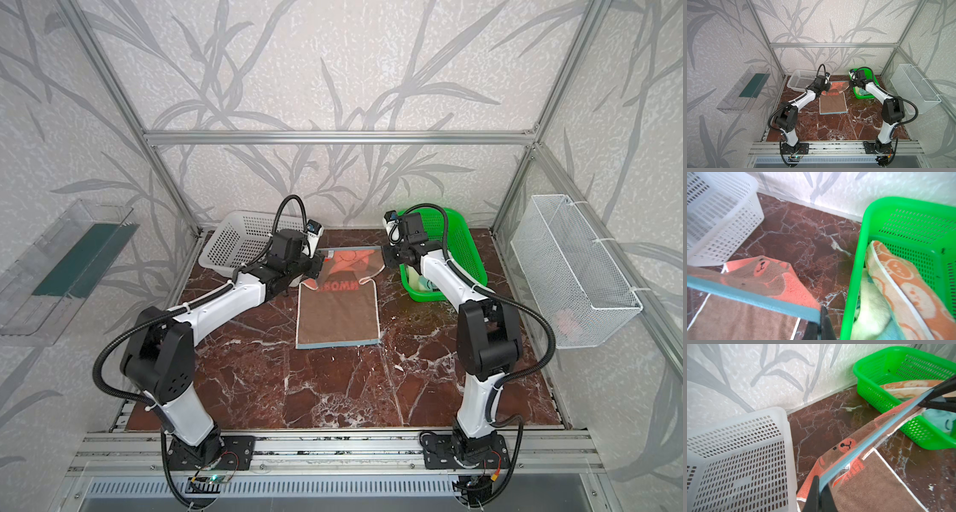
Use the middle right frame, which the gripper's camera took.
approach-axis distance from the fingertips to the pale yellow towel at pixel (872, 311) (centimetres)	5.3
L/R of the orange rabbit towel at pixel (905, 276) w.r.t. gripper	right
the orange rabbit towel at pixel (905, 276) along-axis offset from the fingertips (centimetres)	7.8
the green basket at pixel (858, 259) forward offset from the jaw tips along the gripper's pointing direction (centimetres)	8.7
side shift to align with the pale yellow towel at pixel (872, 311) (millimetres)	right: 104
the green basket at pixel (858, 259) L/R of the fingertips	right
